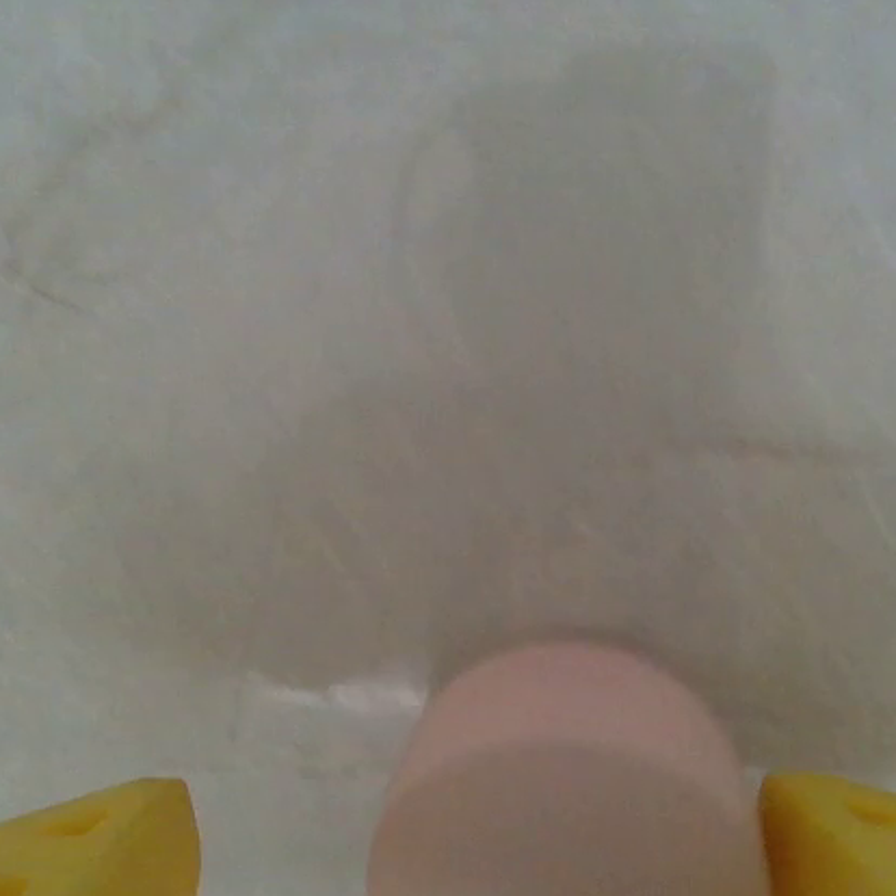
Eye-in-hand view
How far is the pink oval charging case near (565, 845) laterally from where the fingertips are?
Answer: 9 mm to the right
